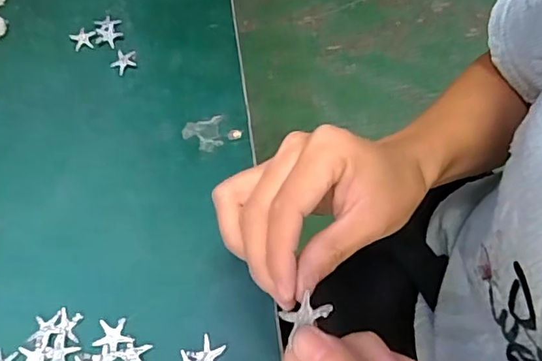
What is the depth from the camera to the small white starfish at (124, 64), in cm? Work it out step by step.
Edges: (109, 65), (137, 65)
Physical span across the view ~ 2.4 cm
Apparent span = 137 - 109 = 28 px
Focal length ~ 510 px
Distance = focal length * physical span / apparent span = 510 * 2.4 / 28 = 43.7 cm
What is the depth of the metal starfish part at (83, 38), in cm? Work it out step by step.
Edges: (69, 34), (95, 34)
Physical span across the view ~ 2.3 cm
Apparent span = 95 - 69 = 26 px
Distance = focal length * physical span / apparent span = 510 * 2.3 / 26 = 45.1 cm
